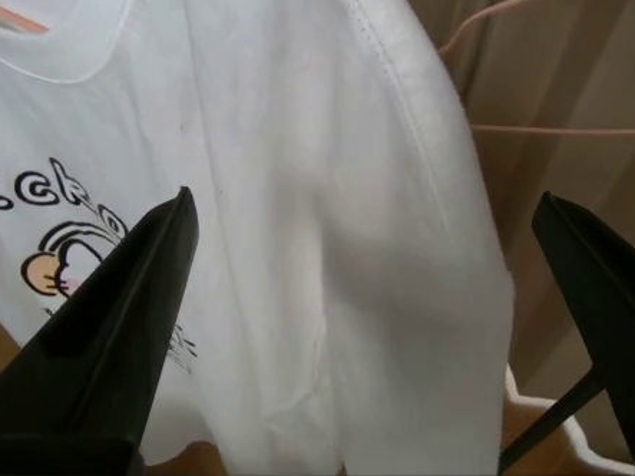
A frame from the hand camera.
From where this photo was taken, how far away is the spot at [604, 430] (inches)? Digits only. 43.6
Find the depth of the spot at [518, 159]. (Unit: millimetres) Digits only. 888
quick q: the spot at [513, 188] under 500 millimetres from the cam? Nope.
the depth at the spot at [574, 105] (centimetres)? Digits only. 74.7
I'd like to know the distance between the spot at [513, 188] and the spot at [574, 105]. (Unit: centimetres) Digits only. 22.3
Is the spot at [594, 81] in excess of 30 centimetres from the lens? Yep.
